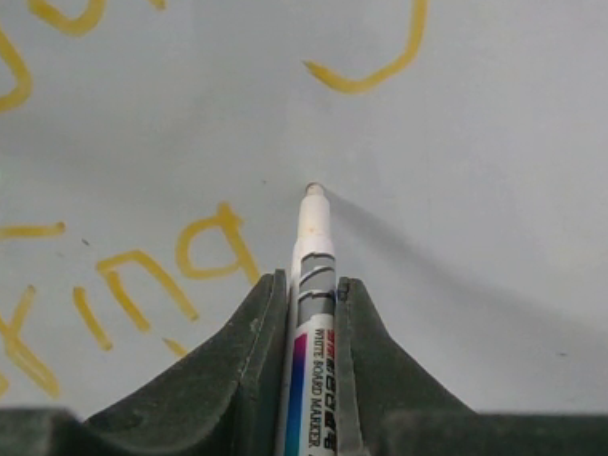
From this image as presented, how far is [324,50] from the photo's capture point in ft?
0.53

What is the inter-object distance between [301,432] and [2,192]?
0.12m

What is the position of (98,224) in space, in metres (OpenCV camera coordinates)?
(-0.057, -0.001, 0.196)

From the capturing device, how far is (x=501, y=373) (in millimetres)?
227

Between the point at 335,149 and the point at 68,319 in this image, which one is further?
the point at 68,319

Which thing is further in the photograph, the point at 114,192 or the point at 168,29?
the point at 114,192

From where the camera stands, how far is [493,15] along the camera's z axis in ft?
0.51

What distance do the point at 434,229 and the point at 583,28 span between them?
0.07 m

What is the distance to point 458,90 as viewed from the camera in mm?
167

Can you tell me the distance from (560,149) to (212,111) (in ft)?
0.29

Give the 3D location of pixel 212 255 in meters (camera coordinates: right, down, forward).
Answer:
(-0.026, 0.008, 0.201)

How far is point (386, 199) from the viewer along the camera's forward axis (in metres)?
0.19

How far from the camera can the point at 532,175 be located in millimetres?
181

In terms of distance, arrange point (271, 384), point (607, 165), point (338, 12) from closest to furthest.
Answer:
point (271, 384) < point (338, 12) < point (607, 165)

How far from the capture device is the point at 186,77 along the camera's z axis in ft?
0.55

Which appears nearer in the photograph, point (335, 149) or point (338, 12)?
point (338, 12)

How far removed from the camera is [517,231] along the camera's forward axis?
0.630ft

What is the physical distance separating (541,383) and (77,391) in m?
0.16

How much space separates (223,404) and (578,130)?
0.13 meters

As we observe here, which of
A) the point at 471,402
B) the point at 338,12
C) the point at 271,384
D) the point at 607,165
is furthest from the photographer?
the point at 471,402

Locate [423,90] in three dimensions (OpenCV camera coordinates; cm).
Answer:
(2.9, -3.4, 16.8)

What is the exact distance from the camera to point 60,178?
18.7cm
